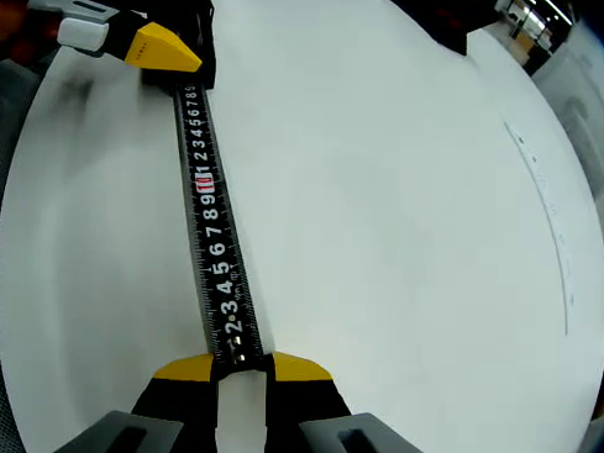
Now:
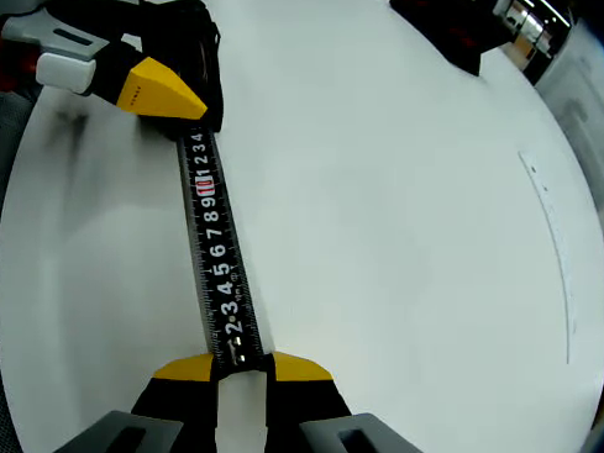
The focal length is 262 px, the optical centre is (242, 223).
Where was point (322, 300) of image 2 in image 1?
[305, 231]
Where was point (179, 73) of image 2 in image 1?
[179, 34]
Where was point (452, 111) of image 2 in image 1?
[436, 84]
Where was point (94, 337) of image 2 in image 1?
[85, 270]
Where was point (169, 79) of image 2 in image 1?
[171, 38]
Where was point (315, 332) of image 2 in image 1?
[299, 261]
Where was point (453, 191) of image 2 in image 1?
[436, 149]
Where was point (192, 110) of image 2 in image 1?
[188, 63]
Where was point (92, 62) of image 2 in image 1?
[105, 25]
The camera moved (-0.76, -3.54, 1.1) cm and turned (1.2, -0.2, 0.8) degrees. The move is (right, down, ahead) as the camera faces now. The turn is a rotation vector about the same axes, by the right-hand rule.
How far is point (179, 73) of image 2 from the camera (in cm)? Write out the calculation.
Match in image 1: (179, 34)
Lens distortion: too large to triangulate
Depth ≈ 14.1 cm
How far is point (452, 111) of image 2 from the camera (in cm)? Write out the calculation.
Match in image 1: (436, 84)
Lens distortion: too large to triangulate
Depth ≈ 18.9 cm
